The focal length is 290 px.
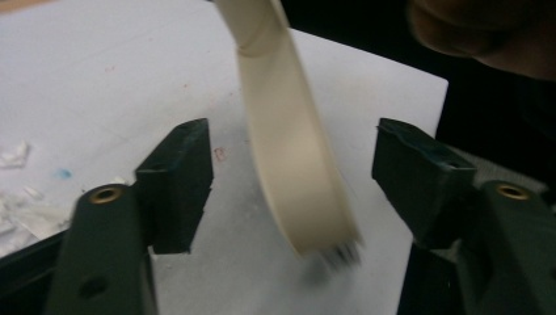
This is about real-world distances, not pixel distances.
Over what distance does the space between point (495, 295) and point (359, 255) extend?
128 millimetres

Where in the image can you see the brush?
(295,171)

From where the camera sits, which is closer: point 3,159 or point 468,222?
point 468,222

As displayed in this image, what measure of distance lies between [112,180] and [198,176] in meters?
0.133

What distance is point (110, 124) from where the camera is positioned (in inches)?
9.28

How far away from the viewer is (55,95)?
25.3 centimetres

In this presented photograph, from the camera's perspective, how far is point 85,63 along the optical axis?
29.3cm

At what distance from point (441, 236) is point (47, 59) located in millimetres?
373

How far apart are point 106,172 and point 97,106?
0.081 metres

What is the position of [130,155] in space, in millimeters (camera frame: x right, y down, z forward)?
(-112, -2, 214)

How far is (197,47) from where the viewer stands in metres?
0.341

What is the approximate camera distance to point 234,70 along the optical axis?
0.314 meters

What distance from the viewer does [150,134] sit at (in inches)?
9.13

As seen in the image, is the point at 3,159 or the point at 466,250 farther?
the point at 3,159

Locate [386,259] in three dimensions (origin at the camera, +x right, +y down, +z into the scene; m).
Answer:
(0.068, 0.064, 0.179)

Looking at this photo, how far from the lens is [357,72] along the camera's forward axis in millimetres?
340

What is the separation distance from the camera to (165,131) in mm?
236

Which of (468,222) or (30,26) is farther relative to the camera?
(30,26)
